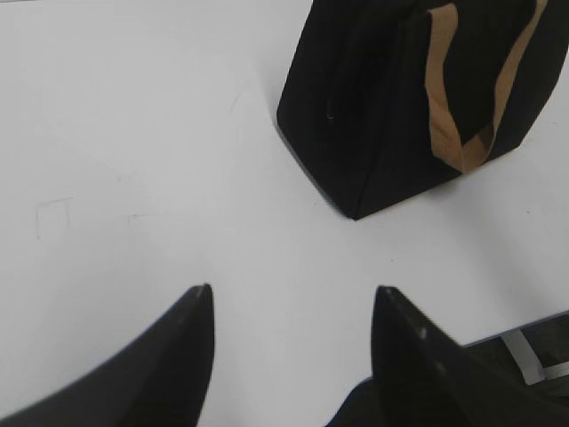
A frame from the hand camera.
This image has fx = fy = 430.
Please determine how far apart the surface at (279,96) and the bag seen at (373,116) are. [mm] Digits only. 219
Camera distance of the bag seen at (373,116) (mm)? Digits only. 340
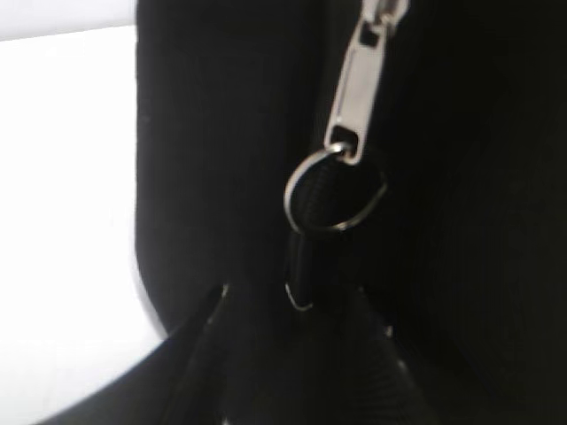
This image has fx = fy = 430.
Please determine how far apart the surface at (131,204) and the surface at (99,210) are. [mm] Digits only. 17
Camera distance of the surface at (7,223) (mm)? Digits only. 223
